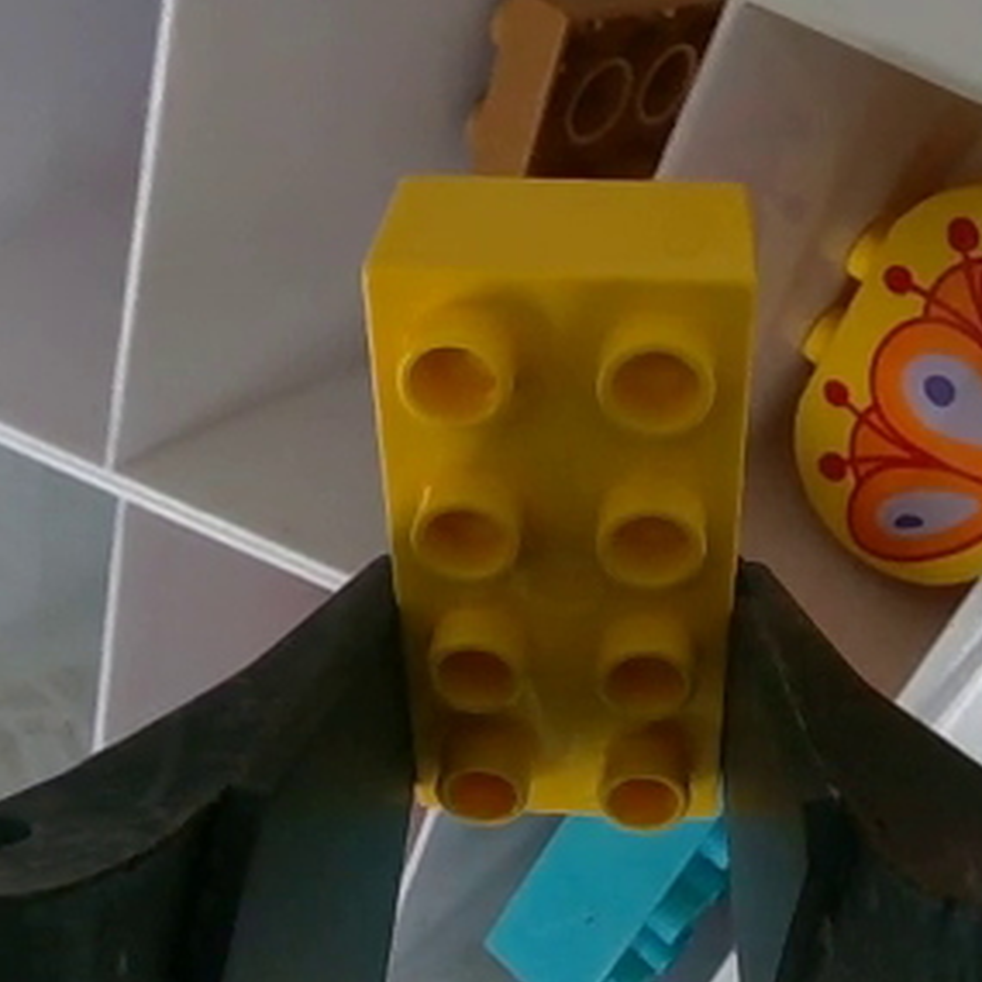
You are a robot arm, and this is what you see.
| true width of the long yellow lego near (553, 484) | 3.2 centimeters |
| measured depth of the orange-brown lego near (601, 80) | 18.4 centimeters |
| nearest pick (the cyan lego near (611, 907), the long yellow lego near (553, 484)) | The long yellow lego |
